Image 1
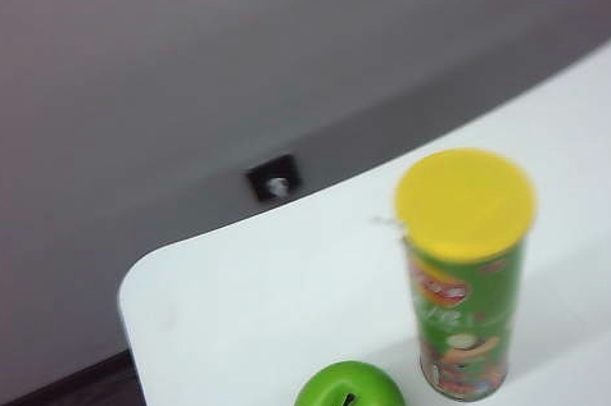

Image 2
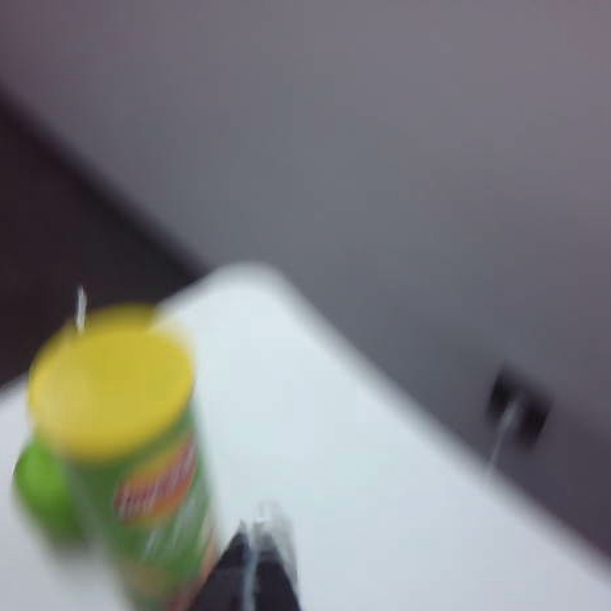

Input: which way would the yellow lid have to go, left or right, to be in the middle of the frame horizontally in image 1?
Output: left
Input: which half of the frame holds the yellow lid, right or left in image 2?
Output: left
